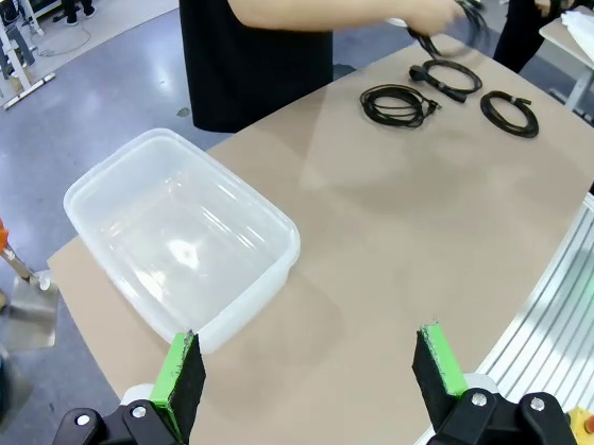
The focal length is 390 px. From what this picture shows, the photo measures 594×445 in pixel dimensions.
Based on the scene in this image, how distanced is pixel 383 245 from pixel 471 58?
2.339ft

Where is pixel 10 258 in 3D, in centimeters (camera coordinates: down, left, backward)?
(13.5, 121.8, -131.6)

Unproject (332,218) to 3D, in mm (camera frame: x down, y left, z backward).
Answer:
(-7, -57, -624)

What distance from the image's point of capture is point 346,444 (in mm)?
423

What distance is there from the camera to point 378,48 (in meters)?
2.529

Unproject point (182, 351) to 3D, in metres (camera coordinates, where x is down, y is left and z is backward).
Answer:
(0.043, 0.039, -0.122)

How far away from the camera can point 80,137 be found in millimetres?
2091

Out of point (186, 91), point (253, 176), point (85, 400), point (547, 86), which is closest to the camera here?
point (253, 176)

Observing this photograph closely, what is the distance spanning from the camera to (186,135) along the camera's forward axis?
2.055 meters

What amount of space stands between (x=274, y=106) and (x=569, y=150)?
704 millimetres

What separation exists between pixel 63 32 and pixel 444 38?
12.385 feet

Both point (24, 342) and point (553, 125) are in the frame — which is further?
point (24, 342)

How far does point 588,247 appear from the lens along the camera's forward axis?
0.758 m

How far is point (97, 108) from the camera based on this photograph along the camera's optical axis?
224.8 cm

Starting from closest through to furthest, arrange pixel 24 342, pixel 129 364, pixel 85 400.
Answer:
pixel 129 364 < pixel 85 400 < pixel 24 342

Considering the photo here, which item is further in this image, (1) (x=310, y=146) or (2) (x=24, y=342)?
(2) (x=24, y=342)

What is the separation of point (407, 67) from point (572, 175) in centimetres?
47.9

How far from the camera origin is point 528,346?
0.630 meters

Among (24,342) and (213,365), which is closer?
(213,365)

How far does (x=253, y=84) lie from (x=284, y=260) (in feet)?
1.608

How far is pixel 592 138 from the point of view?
781 mm

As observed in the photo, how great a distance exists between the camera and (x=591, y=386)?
569 millimetres

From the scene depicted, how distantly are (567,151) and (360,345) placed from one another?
0.692m
